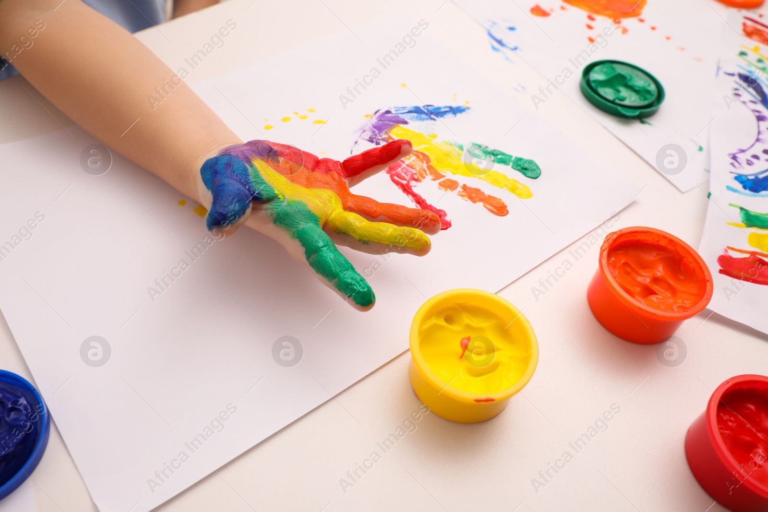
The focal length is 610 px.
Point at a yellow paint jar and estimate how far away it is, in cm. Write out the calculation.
Position in the image: (471, 354)
Opposite edges: (452, 420), (486, 292)
Size in the image = √((486 - 452)² + (420 - 292)²) = 132 px
Real size ≈ 6.1 cm
Depth = focal length × real size / size in the image = 610 × 6.1 / 132 = 28.2 cm
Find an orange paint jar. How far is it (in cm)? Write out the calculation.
Position in the image: (648, 284)
Opposite edges: (588, 299), (708, 268)
Size in the image = √((708 - 588)² + (299 - 268)²) = 124 px
Real size ≈ 6.3 cm
Depth = focal length × real size / size in the image = 610 × 6.3 / 124 = 31.0 cm
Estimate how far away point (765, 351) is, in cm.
31.9
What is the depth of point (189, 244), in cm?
34.0
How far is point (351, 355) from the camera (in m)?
0.30
